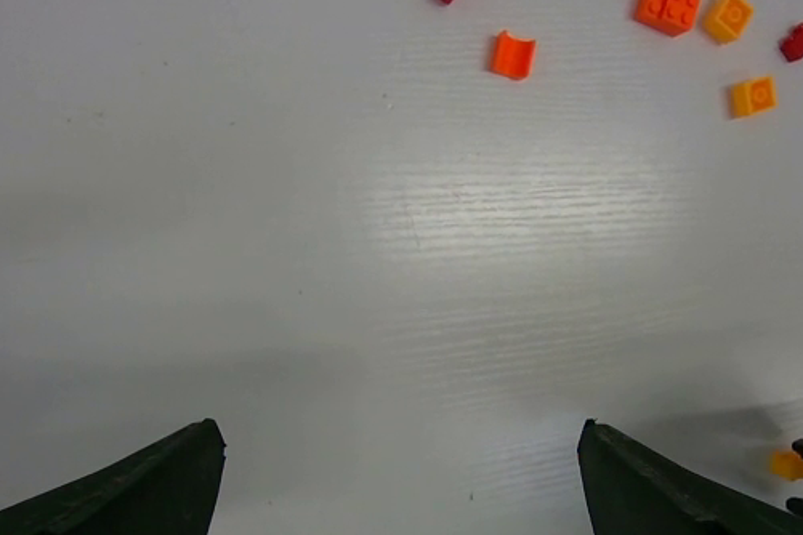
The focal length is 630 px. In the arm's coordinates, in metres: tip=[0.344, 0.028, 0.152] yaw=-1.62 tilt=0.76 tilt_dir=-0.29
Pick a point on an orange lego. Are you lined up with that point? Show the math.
Orange lego: at (512, 52)
Where the gripper would land if lowered vertically: (340, 357)
Gap right in the picture ≈ 0.078 m
Gap up in the picture ≈ 0.136 m
Picture right, in the arm's axes = (cos(yaw), sin(yaw)) = (cos(-1.62), sin(-1.62)) = (-0.049, -0.999)
Picture up, in the arm's axes = (-sin(yaw), cos(yaw)) = (0.999, -0.049)
Move = gap right · picture right + gap up · picture up = 0.078 · (-0.049, -0.999) + 0.136 · (0.999, -0.049) = (0.132, -0.085) m
Target = tip + move = (0.344, 0.028) + (0.132, -0.085) = (0.476, -0.057) m
Length of the move = √(0.132² + (-0.085)²) = 0.157 m
Lined up (within 0.02 m)? 0.157 ≥ 0.02, so no
